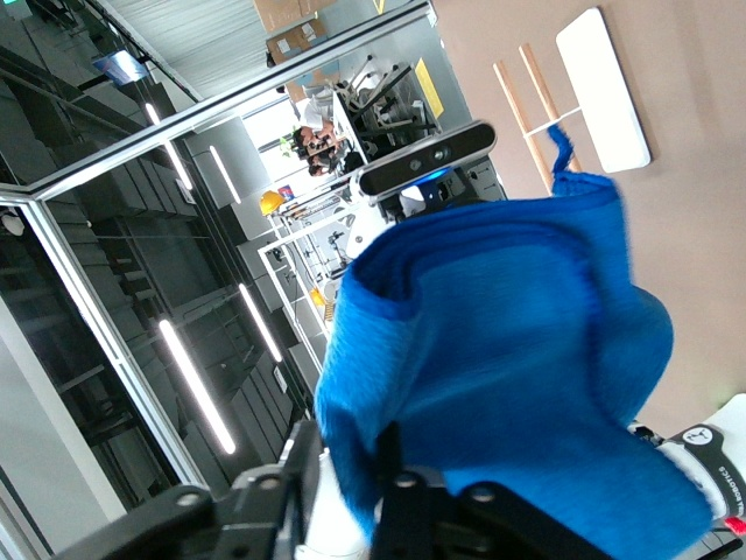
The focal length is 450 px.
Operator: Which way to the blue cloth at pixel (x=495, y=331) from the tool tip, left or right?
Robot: right
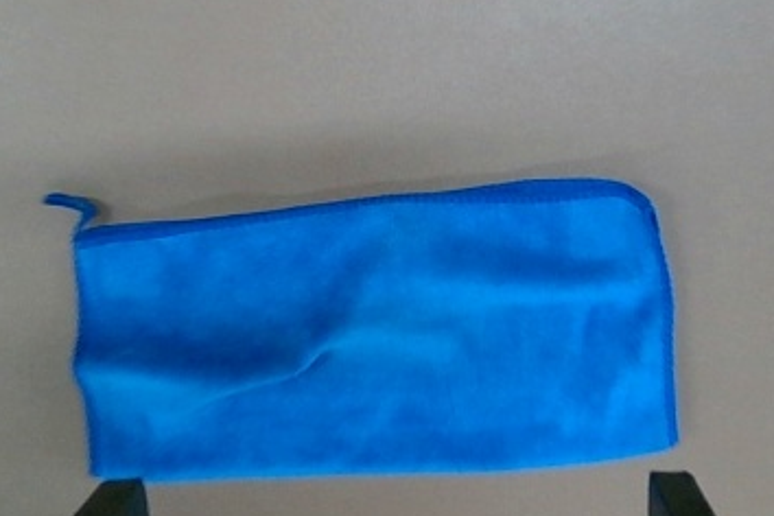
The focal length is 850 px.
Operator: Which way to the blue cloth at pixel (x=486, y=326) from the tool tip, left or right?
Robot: right
